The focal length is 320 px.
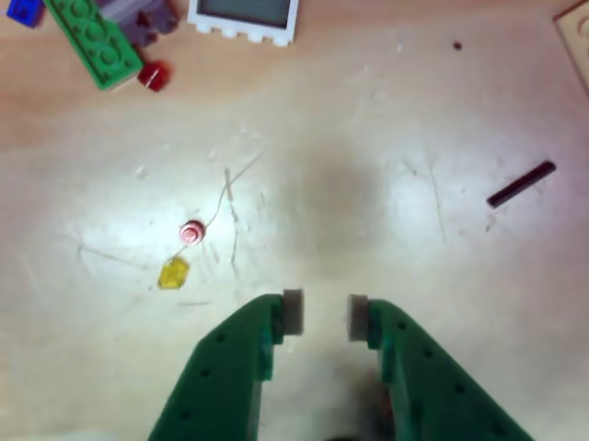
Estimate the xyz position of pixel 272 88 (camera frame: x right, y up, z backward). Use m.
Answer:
(-0.009, 0.065, -0.152)

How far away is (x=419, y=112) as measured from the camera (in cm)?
15.3

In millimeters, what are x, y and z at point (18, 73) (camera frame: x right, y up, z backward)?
(-135, 74, -154)

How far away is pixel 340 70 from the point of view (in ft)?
0.492

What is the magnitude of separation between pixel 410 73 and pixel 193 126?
0.106m

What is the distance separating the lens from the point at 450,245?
0.166 meters

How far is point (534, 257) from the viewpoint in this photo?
0.543 ft

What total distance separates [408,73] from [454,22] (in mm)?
29

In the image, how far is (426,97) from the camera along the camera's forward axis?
152 millimetres

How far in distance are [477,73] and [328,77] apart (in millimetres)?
69

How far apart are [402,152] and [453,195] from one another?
3.4 cm

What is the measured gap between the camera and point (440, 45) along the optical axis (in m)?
0.147

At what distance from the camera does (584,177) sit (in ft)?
0.513

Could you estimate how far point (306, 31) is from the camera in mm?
147

